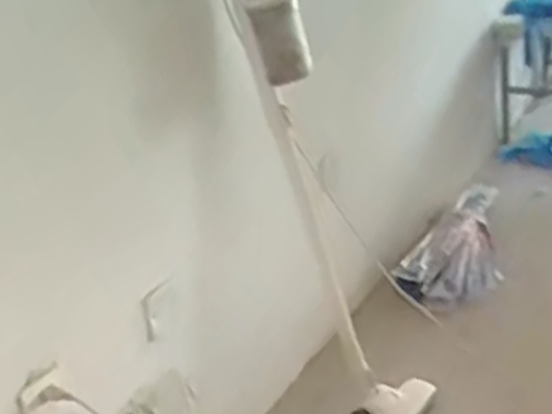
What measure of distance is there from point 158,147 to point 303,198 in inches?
11.14

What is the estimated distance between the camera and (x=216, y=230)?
1.682 metres

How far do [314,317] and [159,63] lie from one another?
1.908 ft

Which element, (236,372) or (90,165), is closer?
(90,165)

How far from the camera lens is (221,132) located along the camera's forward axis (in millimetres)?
1624

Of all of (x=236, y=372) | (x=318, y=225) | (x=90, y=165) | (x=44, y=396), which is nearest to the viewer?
(x=44, y=396)

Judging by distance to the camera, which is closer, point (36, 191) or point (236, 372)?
point (36, 191)

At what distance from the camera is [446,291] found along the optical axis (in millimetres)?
2121

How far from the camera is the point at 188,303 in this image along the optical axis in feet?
5.804

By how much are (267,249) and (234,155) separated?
20.3 centimetres

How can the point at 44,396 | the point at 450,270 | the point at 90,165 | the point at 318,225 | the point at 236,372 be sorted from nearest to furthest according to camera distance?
the point at 44,396 < the point at 90,165 < the point at 318,225 < the point at 236,372 < the point at 450,270

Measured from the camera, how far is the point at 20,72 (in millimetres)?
1350

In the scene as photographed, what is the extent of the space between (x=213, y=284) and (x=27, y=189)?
18.91 inches

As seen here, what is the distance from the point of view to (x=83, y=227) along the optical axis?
156.2 cm

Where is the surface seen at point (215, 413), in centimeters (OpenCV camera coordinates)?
(-12.6, 43.0, 186.0)

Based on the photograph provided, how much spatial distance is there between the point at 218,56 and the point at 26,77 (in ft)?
1.281

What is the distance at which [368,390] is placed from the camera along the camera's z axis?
5.720 feet

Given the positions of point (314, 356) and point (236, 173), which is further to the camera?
point (314, 356)

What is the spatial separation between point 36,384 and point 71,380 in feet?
0.195

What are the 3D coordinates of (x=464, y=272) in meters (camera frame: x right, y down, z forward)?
(0.452, 0.157, 2.107)

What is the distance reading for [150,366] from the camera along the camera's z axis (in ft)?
4.940

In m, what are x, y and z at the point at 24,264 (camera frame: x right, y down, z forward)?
(-0.378, 0.087, 1.351)

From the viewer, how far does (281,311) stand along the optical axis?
1.766 metres
